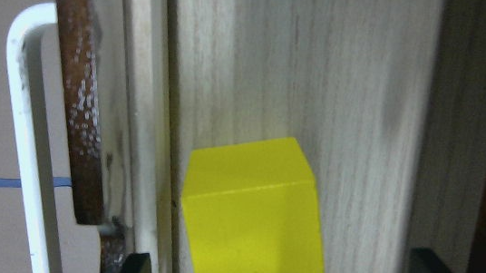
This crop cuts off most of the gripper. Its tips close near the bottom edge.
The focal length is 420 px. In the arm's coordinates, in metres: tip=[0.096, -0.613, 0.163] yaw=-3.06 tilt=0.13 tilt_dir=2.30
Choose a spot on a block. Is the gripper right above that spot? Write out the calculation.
Block: pixel (248, 194)
Going straight down, the gripper lands at: (277, 260)
Offset right in the picture ≈ -0.011 m
Offset up in the picture ≈ 0.029 m
Picture right, in the arm's axes = (cos(yaw), sin(yaw)) = (cos(-3.06), sin(-3.06)) = (-0.997, -0.082)
Picture up, in the arm's axes = (-sin(yaw), cos(yaw)) = (0.082, -0.997)
Move = offset right × picture right + offset up × picture up = -0.011 × (-0.997, -0.082) + 0.029 × (0.082, -0.997) = (0.013, -0.028) m
Target = tip + move = (0.096, -0.613) + (0.013, -0.028) = (0.109, -0.641) m
Length of the move = √(0.013² + (-0.028)²) = 0.031 m
Lined up (within 0.02 m)? 0.031 ≥ 0.02, so no
